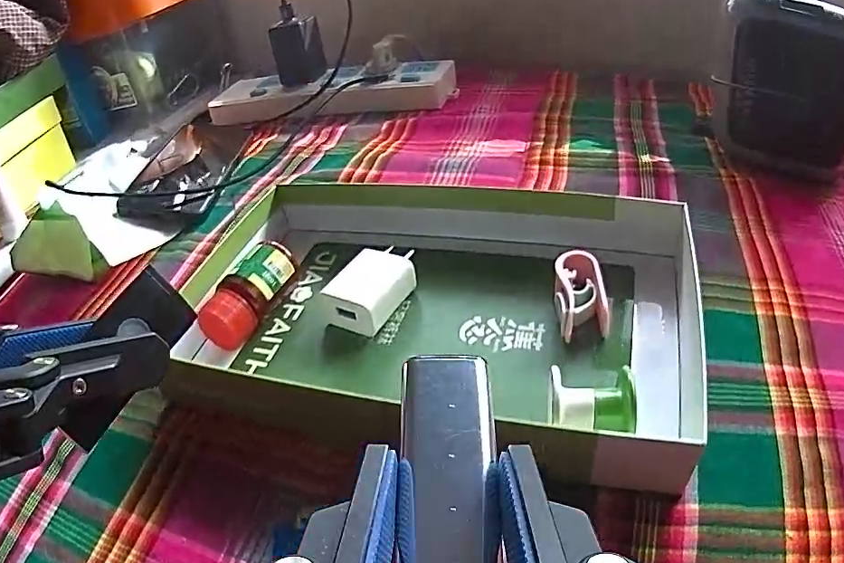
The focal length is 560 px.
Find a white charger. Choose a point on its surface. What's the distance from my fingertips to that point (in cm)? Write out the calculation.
Where the fingertips would meet: pixel (446, 476), depth ≈ 12.9 cm
White charger: pixel (362, 298), depth ≈ 25.7 cm
Ahead = object depth − fingertip depth = 25.7 − 12.9 = 12.8 cm
Right of the fingertips ≈ -3.8 cm
Down from the fingertips ≈ -4.8 cm
Total distance = √(ahead² + right² + down²) = √(12.8² + (-3.8)² + (-4.8)²) = 14.2 cm
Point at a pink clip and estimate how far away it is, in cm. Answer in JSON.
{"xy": [583, 298], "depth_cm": 25.3}
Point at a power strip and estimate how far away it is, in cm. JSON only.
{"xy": [417, 85], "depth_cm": 46.4}
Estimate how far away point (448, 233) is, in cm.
31.3
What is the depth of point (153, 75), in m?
0.56
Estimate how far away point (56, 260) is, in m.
0.33
